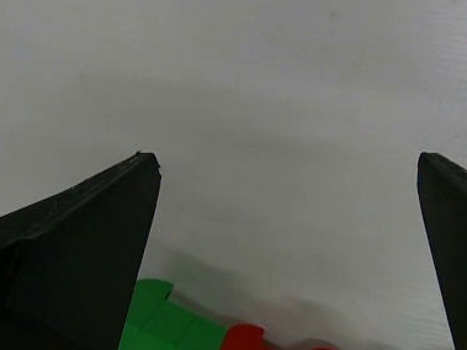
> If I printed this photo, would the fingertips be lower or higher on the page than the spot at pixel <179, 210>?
In the photo, the fingertips appear higher than the spot at pixel <179, 210>.
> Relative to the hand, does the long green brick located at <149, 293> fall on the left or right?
Easy: left.
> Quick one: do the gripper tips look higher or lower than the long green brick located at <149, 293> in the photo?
In the photo, the gripper tips appear higher than the long green brick located at <149, 293>.
